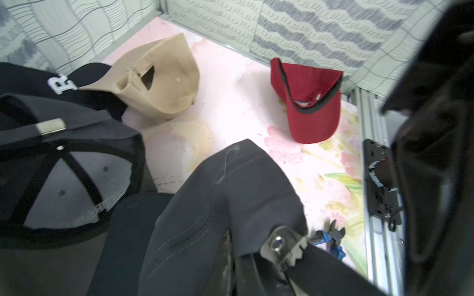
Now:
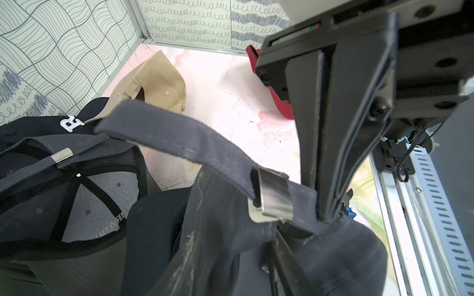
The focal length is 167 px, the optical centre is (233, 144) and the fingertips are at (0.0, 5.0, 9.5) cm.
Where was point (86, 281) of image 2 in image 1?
[46, 279]
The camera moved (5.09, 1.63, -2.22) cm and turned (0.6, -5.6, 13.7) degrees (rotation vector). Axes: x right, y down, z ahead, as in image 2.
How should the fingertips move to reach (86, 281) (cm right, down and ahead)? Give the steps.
In image 1: (46, 279)
Lens distortion: small
With the camera's turn undone = (46, 279) rotated by (-0.6, 5.6, -13.7) degrees = (111, 306)
Parallax in x = 111 − 86 = 25 px
Pixels from centre = 111 − 233 = -122 px
Depth = (focal length × move right − pixels from centre × move ahead) / parallax = (167 × 5.09 − (-122) × (-2.22)) / 25 = (850.03 − 270.84) / 25 = 579.19 / 25 = 23.2 cm
Right of the camera ≈ -20.6 cm
Down from the camera ≈ 18.0 cm
From the fingertips = (right, down, depth) − fingertips = (-20.6, 18.0, 23.2) − (0.0, 5.0, 9.5) = (-20.6, 13.0, 13.7) cm
Between the fingers? no
